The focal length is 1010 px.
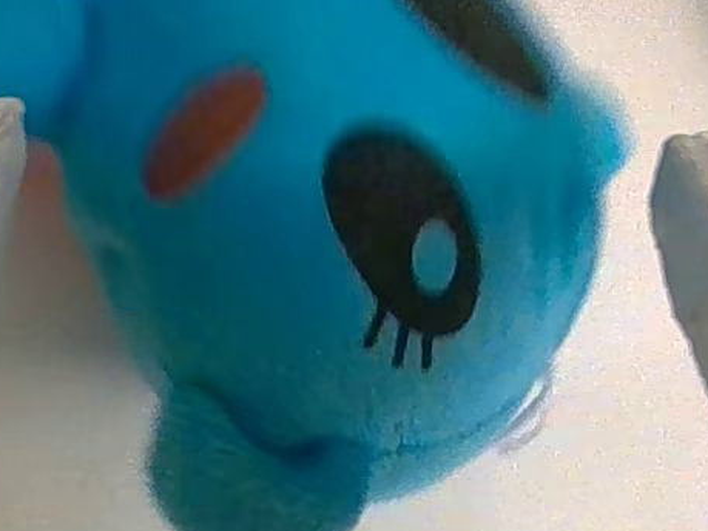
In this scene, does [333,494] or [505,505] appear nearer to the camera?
[333,494]

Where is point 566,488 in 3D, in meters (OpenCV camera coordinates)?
(0.045, 0.048, 0.229)

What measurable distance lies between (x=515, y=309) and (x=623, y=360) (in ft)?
0.362

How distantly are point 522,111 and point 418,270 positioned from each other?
29 mm

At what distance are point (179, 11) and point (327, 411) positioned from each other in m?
0.061

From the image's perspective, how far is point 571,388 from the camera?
240 mm

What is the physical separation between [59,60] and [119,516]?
88 mm

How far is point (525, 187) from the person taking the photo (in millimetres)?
146

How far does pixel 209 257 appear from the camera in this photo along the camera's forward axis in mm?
139

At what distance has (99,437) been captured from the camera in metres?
0.193

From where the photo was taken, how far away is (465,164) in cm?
14.2

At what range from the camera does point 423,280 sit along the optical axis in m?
0.140

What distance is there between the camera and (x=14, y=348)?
7.64 inches

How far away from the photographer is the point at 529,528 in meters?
0.221

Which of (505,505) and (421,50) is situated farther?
(505,505)

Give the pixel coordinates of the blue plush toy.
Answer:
(326, 232)

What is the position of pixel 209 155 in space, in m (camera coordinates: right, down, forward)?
(-0.021, -0.016, 0.139)
